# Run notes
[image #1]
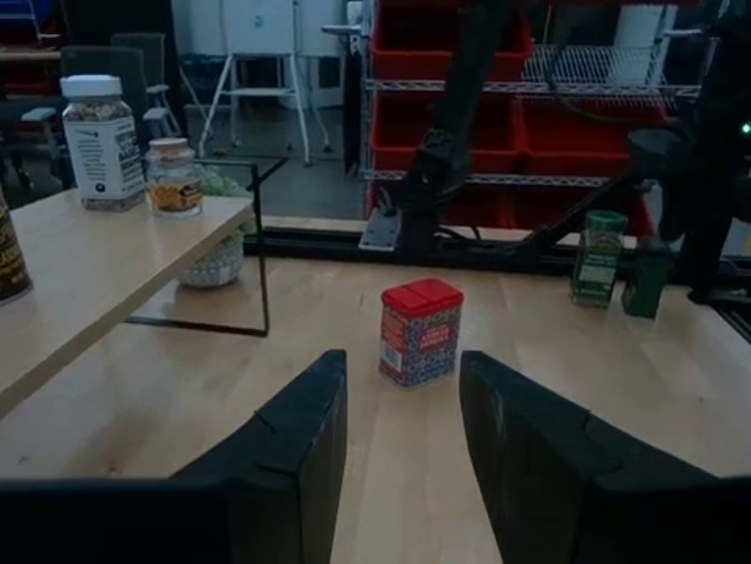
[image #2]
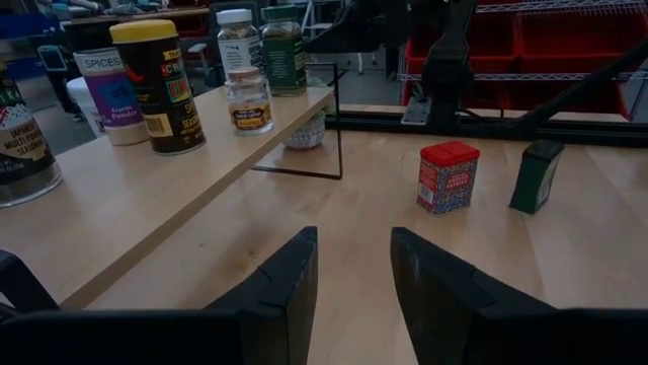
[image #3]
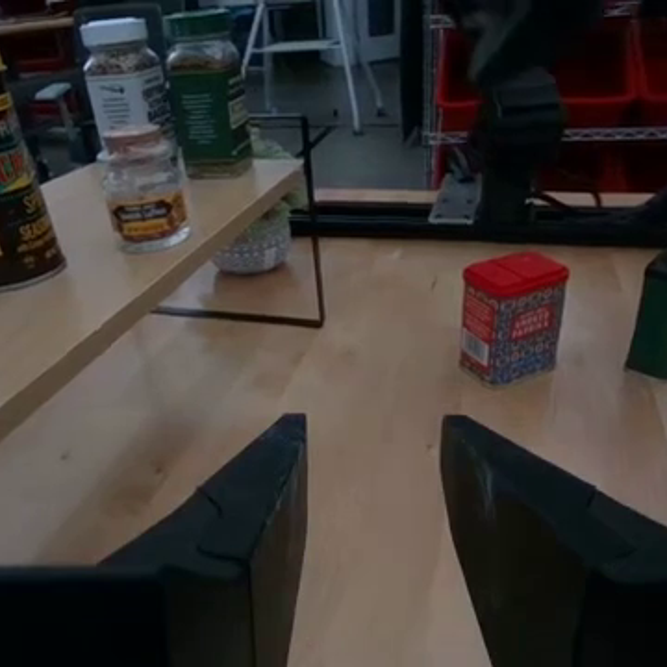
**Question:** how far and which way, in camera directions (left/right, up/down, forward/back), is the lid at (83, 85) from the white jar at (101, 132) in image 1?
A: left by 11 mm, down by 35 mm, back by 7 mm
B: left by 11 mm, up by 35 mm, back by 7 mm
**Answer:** B: left by 11 mm, up by 35 mm, back by 7 mm

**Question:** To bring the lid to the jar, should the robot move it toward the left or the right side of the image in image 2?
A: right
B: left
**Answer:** A: right

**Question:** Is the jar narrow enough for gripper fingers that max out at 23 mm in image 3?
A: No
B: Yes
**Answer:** A: No

